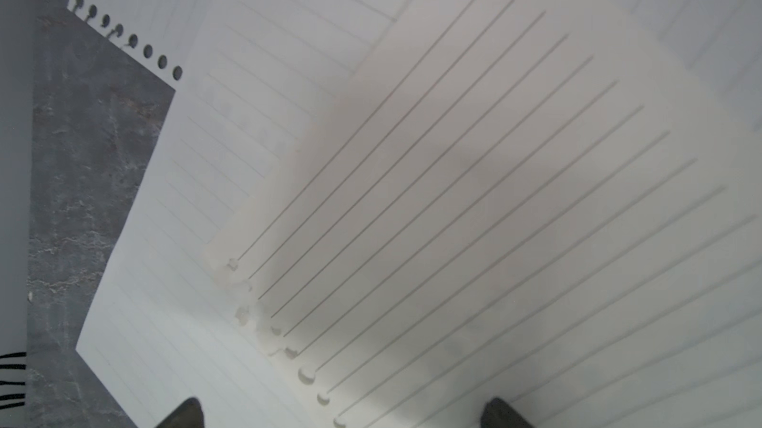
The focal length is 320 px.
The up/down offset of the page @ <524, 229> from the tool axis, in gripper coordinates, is 4.7 centimetres up.
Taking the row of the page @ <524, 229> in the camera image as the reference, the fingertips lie below it.
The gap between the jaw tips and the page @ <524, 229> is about 7.1 centimetres.
